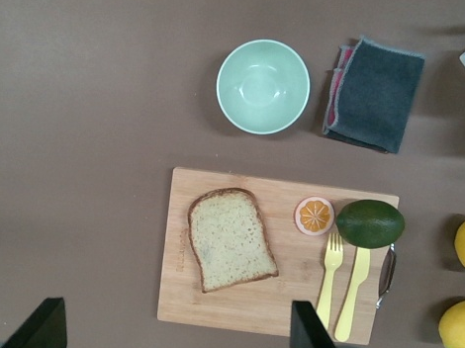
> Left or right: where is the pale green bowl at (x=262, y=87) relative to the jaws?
Right.
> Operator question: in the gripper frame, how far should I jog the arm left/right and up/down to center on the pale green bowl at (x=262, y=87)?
Right 9.3 cm and up 13.3 cm.
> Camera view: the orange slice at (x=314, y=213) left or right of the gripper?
Right.
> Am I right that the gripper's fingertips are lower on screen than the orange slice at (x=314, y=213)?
Yes.
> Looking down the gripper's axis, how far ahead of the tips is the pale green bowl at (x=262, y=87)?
39.3 cm.
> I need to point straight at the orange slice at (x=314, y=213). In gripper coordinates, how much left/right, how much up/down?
Right 17.0 cm and down 4.7 cm.
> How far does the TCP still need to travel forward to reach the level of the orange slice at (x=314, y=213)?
38.8 cm.
